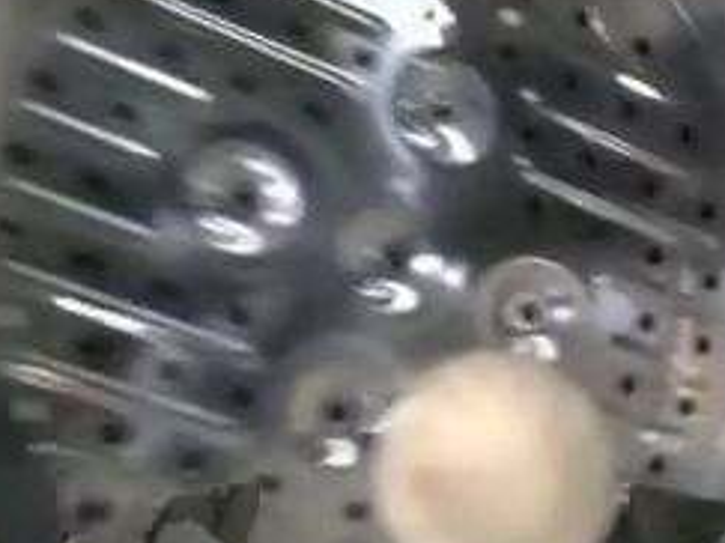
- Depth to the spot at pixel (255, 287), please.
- 312 mm
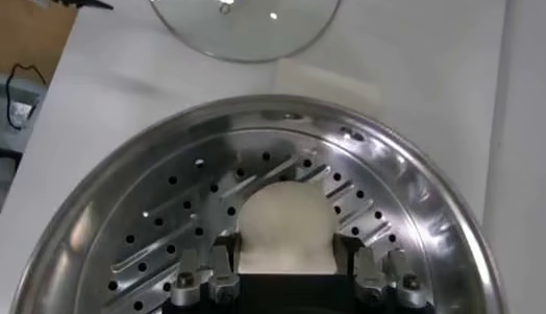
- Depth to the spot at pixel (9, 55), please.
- 1146 mm
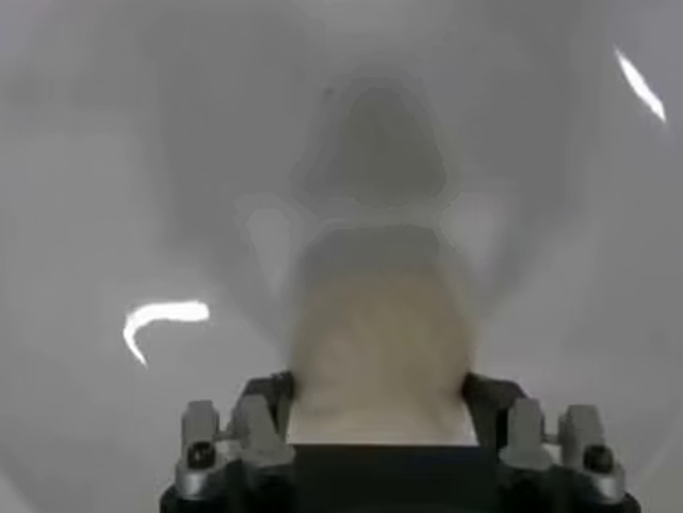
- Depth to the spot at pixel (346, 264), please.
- 250 mm
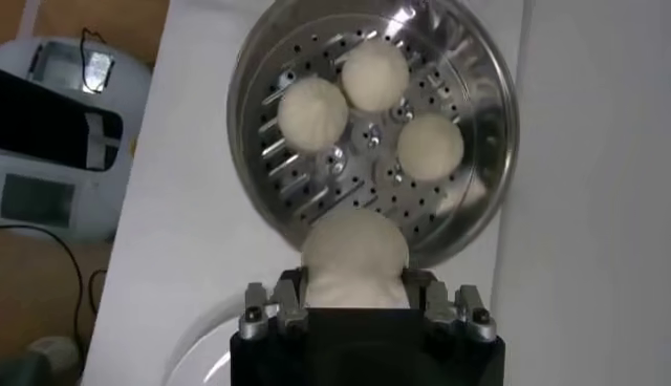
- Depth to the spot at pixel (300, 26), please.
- 384 mm
